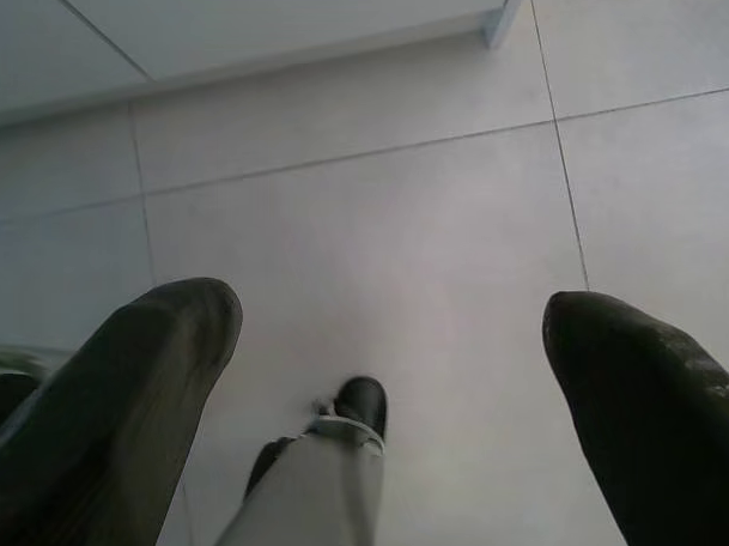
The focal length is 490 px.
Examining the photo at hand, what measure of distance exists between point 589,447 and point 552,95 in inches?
26.33

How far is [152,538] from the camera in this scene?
70mm

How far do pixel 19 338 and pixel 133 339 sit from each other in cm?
74.5

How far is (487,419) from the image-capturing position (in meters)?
0.670

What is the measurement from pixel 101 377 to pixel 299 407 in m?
0.615

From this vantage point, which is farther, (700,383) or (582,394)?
(582,394)

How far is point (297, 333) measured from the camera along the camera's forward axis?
651mm

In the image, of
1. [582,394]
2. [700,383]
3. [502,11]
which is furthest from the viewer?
[502,11]

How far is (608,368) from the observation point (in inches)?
3.11

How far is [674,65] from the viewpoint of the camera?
2.119 feet

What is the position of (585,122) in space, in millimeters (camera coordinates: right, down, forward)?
(301, -204, 659)

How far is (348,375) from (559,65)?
1.664 ft

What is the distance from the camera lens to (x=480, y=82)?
657 mm

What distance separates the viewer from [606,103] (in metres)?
0.649

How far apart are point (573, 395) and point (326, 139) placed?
60.1 cm

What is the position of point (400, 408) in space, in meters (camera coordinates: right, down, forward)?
(0.049, 0.185, 0.662)

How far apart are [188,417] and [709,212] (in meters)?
0.764

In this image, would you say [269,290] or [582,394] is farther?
[269,290]

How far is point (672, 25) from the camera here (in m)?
0.642

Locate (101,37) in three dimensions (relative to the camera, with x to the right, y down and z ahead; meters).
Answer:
(-0.288, -0.257, 0.522)

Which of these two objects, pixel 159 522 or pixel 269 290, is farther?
pixel 269 290

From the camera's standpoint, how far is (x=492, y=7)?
60.7 cm

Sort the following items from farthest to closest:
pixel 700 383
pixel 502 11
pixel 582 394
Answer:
pixel 502 11
pixel 582 394
pixel 700 383
